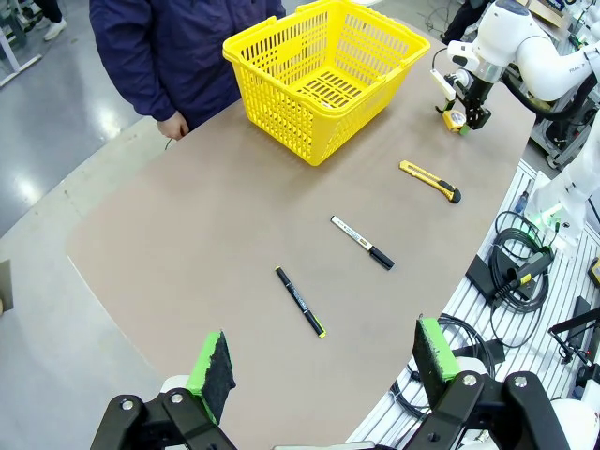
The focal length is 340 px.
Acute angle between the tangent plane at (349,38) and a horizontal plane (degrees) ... 85
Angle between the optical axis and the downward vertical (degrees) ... 27
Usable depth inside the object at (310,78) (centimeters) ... 18.4
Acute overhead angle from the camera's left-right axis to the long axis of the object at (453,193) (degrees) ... 34
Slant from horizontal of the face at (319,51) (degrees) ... 83
